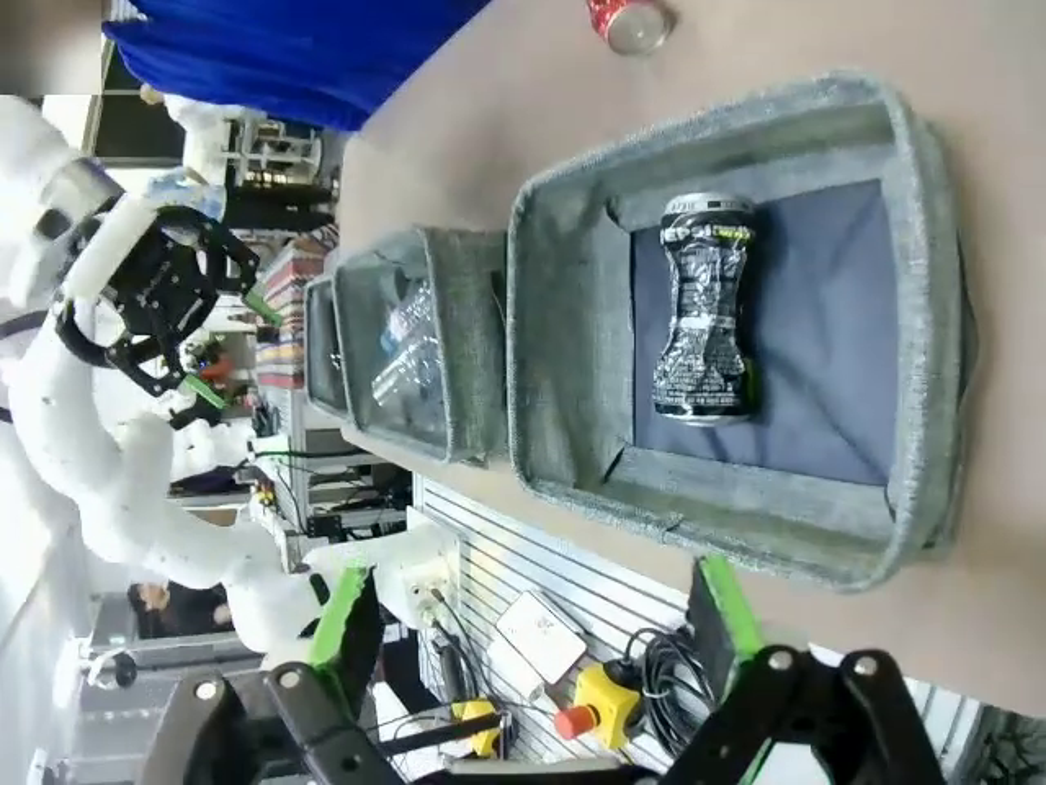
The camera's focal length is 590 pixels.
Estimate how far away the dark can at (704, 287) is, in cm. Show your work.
True size: about 13.8 cm
Edge pixels: (704, 193), (704, 424)
Size in pixels = 424 - 193 = 231 px
Distance = focal length * true size / size in pixels = 590 * 13.8 / 231 = 35.2 cm
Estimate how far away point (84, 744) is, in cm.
241.1
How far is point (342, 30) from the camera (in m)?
0.70
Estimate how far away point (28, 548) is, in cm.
283.0
